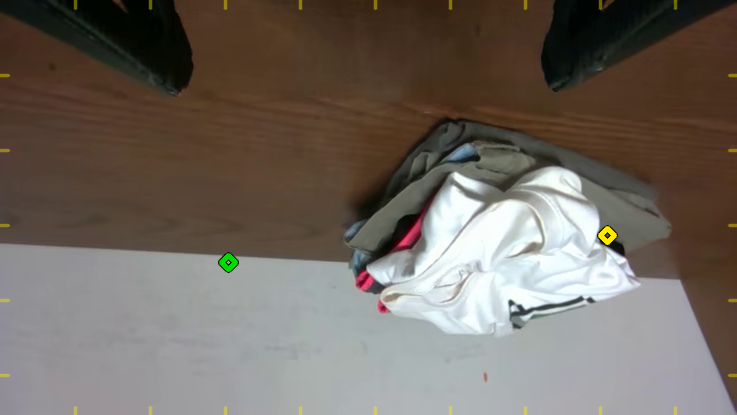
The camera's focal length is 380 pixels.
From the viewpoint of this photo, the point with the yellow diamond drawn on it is 37.5 cm away.
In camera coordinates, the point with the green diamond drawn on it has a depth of 61.9 cm.
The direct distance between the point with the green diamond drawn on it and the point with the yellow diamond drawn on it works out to 53.5 cm.
